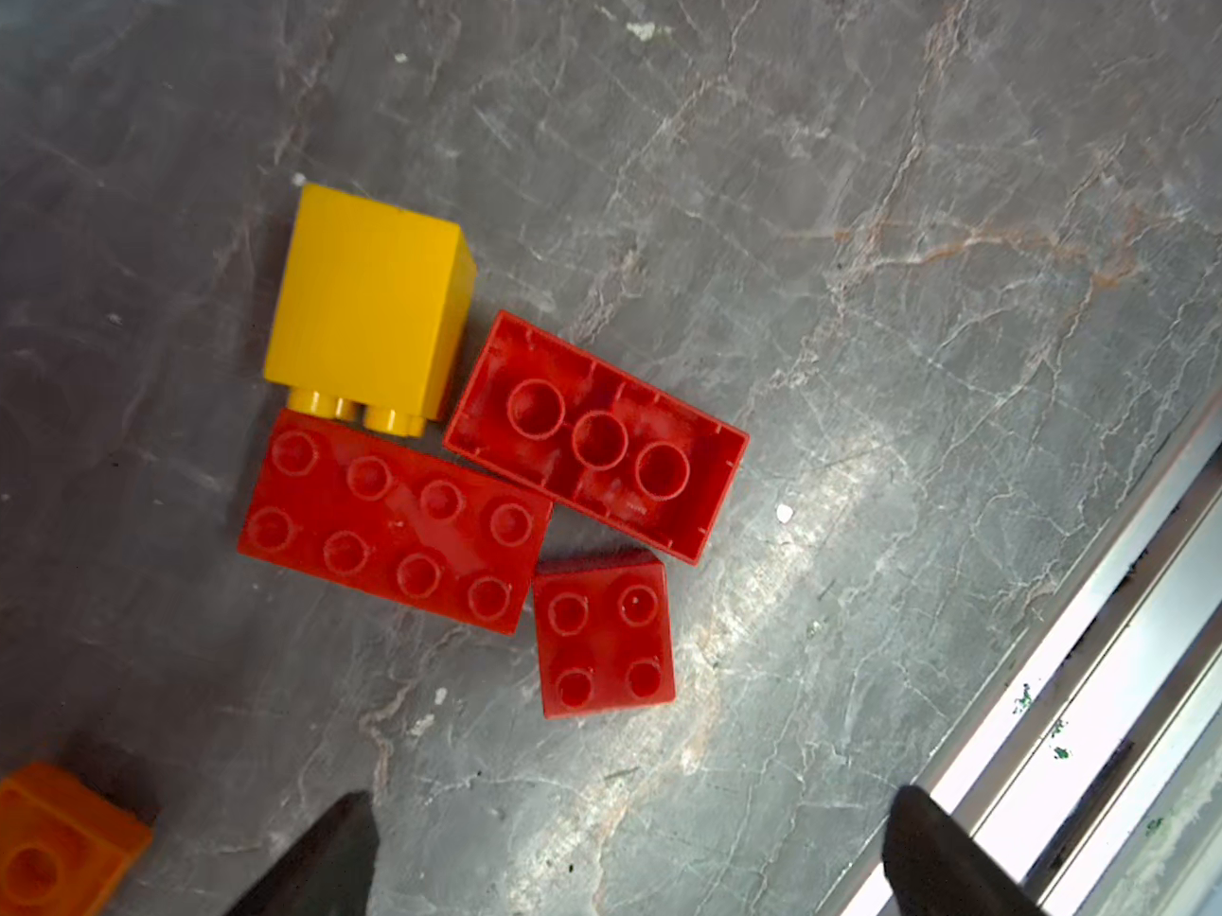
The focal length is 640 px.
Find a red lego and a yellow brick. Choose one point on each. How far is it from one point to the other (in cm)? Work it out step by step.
Red lego: at (557, 421), depth: about 14.7 cm
Yellow brick: at (375, 298), depth: about 13.2 cm
Gap across the image: about 4.2 cm
Depth gap = 14.7 - 13.2 = 1.5 cm
Straight-line distance = sqrt(gap across the image^2 + depth gap^2) = sqrt(4.2^2 + 1.5^2) = 4.5 cm
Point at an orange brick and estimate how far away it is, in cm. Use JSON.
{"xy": [15, 894], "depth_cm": 14.1}
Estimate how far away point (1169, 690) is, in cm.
19.0
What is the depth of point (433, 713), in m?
0.165
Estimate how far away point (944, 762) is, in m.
0.183
